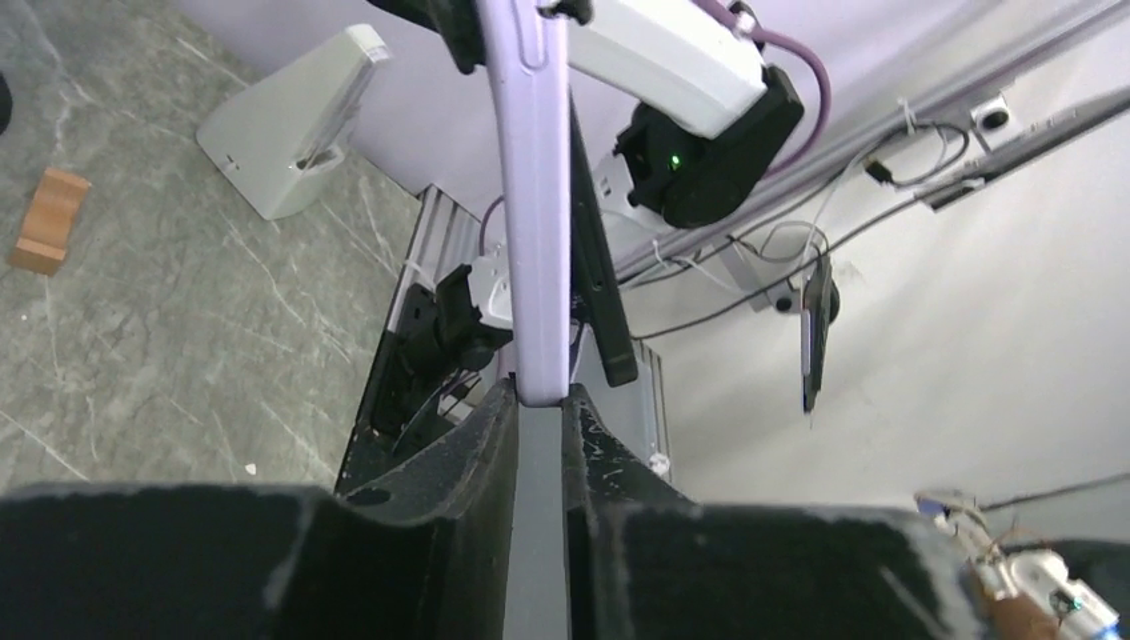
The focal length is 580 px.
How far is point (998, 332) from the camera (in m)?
1.320
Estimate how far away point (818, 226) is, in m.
0.893
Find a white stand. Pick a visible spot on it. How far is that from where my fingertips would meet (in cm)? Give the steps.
Where the fingertips would meet: at (539, 391), depth: about 14.9 cm
White stand: at (272, 136), depth: about 53.2 cm
Forward = object depth - fingertip depth = 53.2 - 14.9 = 38.3 cm
Right of the fingertips: about -26.5 cm
Down from the fingertips: about -19.1 cm
Total distance = sqrt(forward^2 + right^2 + down^2) = sqrt(38.3^2 + (-26.5)^2 + (-19.1)^2) = 50.3 cm
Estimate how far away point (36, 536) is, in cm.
3.3
